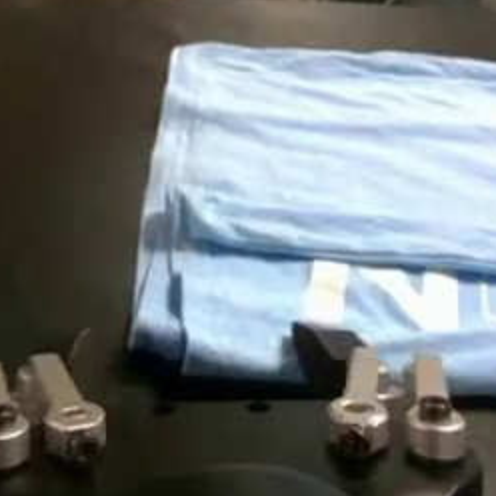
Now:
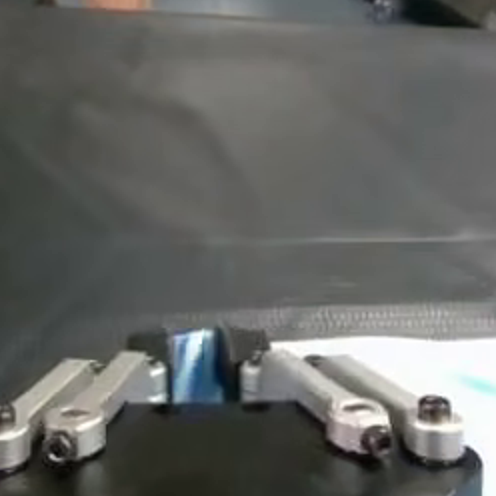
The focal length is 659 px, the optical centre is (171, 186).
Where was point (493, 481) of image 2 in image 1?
[300, 143]
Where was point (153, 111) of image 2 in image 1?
[137, 26]
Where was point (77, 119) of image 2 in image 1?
[90, 28]
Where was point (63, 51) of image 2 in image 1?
[86, 4]
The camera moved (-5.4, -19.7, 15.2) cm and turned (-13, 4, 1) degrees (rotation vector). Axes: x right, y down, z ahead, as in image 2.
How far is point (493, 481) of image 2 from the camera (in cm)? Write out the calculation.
Match in image 1: (300, 143)
Lens distortion: small
Without the rotation = (300, 143) rotated by (13, -4, -1) degrees = (255, -13)
Shift in y = -13 - 481 = -494 px
Pixels from centre = -13 - 186 = -199 px
Depth = (focal length * move down - pixels from centre * move ahead) / shift = (659 * (-19.7) - (-199) * 15.2) / (-494) = (-12982.3 - (-3024.8)) / (-494) = -9957.5 / (-494) = 20.2 cm
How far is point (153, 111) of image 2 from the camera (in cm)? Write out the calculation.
Match in image 1: (137, 26)
Lens distortion: small
Without the rotation = (137, 26) rotated by (13, -4, -1) degrees = (81, -145)
Shift in y = -145 - 111 = -256 px
Pixels from centre = -145 - 186 = -331 px
Depth = (focal length * move down - pixels from centre * move ahead) / shift = (659 * (-19.7) - (-331) * 15.2) / (-256) = (-12982.3 - (-5031.2)) / (-256) = -7951.1 / (-256) = 31.1 cm
